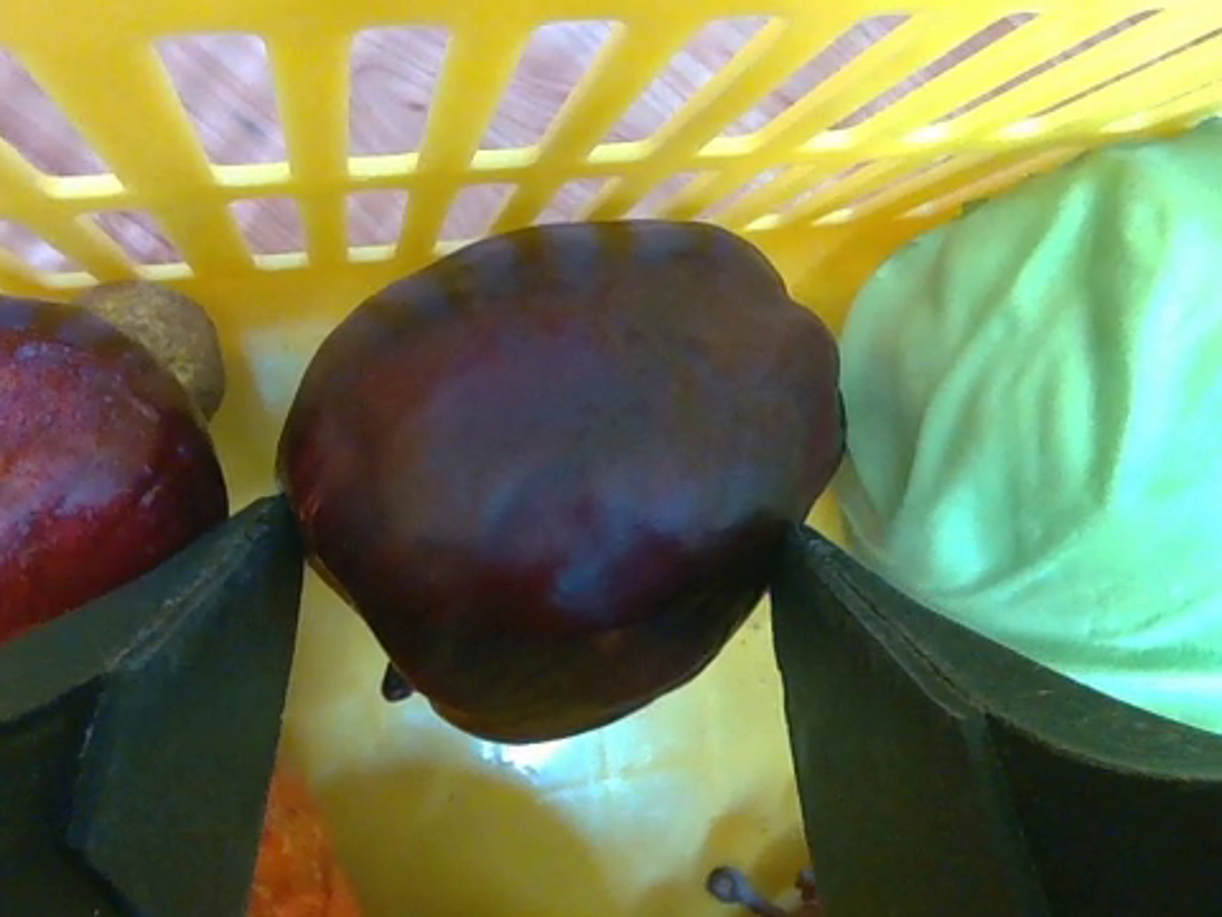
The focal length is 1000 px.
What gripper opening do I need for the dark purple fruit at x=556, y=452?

~2.7 in

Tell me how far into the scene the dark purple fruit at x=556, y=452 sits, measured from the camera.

~4.5 in

